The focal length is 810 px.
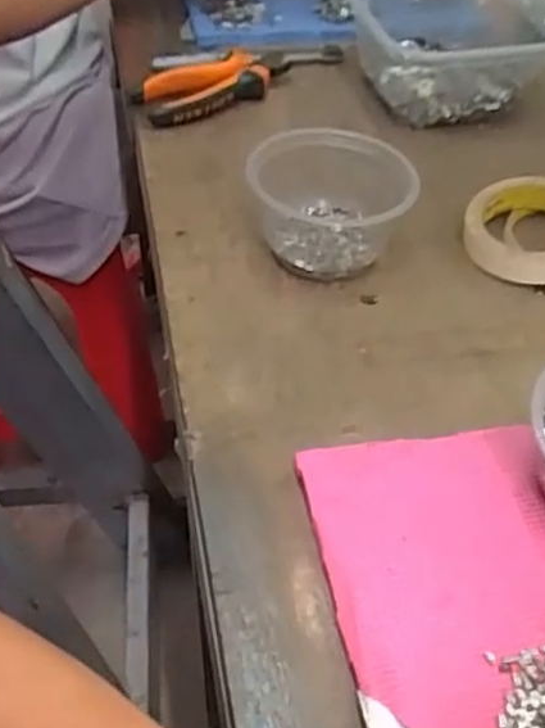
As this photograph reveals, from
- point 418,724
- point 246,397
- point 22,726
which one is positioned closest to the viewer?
point 22,726

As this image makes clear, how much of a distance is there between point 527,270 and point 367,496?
23.1 cm

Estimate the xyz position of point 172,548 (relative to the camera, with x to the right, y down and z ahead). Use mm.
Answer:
(-150, 276, 1203)

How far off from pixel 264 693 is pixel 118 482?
68.0 centimetres

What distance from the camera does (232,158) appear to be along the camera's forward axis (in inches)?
27.09

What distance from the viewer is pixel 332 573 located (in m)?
0.408

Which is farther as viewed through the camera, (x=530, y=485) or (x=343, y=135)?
(x=343, y=135)

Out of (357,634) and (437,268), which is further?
(437,268)

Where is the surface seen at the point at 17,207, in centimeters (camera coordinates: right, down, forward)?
(-28.9, -17.6, 94.6)

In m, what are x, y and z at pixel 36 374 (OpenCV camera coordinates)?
(-0.251, 0.012, 0.876)

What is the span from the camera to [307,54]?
0.786m

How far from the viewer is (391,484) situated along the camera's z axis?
0.444m

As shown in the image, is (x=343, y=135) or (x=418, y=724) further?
(x=343, y=135)

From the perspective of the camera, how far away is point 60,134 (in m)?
0.944

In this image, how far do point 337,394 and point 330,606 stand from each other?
146 mm

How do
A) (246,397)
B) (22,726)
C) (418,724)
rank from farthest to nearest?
(246,397), (418,724), (22,726)

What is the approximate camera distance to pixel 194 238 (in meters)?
0.606

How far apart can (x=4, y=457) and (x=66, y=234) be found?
14.72 inches

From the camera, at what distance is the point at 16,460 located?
1171mm

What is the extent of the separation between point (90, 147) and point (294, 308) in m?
0.509

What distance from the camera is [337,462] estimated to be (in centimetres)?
45.3

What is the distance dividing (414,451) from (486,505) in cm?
5.1

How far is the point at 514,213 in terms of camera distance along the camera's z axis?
24.65 inches
